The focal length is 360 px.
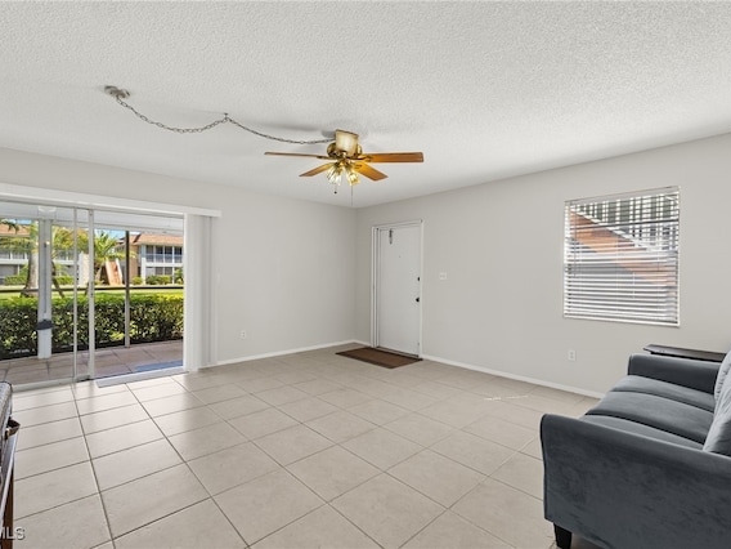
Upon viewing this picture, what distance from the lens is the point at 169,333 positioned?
6548 mm

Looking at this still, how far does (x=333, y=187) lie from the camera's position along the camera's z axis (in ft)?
16.2

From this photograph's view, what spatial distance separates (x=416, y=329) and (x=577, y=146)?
128 inches

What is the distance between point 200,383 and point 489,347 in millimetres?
3586

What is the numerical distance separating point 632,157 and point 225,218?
471 centimetres

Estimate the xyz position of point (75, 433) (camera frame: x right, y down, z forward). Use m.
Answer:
(-2.31, 1.26, 2.73)

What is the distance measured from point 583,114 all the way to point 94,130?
392 cm

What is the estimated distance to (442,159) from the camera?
3754mm

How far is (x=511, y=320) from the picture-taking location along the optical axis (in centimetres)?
451

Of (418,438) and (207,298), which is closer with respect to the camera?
(418,438)

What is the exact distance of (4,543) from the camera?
3.88 ft

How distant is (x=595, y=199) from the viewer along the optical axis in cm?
391

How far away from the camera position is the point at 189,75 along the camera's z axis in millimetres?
2124

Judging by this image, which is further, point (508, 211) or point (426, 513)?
point (508, 211)

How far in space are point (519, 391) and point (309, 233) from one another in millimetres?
3731

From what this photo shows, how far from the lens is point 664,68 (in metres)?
2.17

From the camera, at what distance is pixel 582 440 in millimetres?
1669

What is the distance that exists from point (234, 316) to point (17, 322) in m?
2.50

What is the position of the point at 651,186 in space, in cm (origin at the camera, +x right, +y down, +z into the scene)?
(270, -84, 355)

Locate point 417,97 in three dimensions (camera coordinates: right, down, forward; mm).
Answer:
(347, -1202, 2461)

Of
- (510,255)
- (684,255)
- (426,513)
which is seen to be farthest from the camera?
(510,255)

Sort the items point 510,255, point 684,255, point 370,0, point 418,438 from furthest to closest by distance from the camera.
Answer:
1. point 510,255
2. point 684,255
3. point 418,438
4. point 370,0
